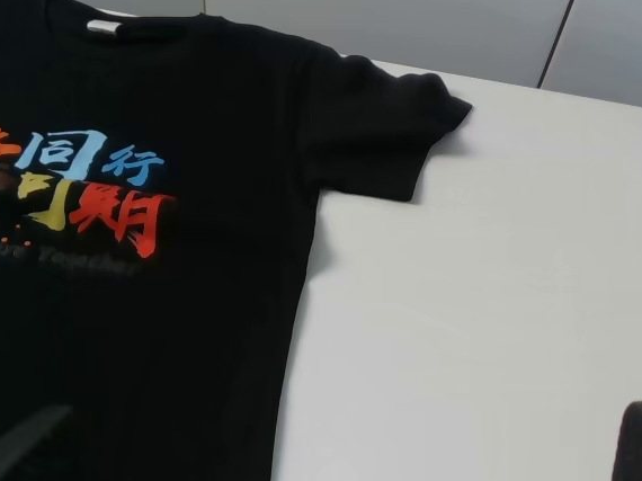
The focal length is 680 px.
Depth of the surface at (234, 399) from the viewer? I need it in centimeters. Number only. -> 38.8
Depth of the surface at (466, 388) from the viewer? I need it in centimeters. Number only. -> 41.5
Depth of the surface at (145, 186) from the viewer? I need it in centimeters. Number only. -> 49.5
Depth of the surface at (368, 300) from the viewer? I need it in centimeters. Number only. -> 44.9
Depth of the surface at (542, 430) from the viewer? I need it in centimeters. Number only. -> 40.2
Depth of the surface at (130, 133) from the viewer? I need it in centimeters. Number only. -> 53.2
